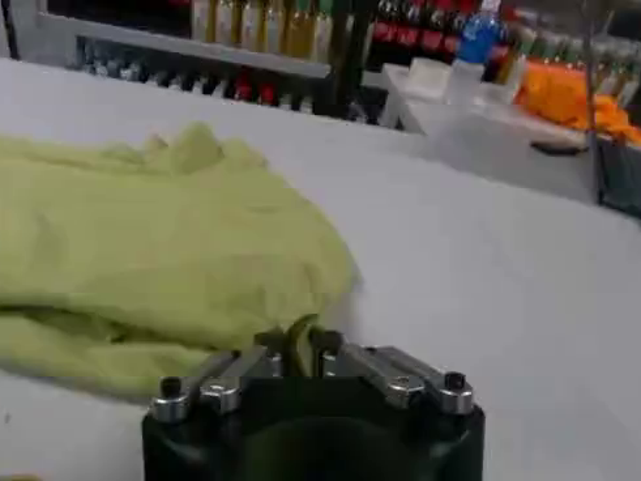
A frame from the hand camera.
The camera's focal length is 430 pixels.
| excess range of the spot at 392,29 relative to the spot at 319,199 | 848 millimeters |
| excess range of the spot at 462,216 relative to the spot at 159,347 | 249 millimeters |
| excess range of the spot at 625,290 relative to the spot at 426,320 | 103 millimeters |
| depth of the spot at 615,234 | 544 millimeters |
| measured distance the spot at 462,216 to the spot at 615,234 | 201 millimeters |
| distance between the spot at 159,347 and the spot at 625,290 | 430 millimeters |
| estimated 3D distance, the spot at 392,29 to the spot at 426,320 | 1202 millimeters |
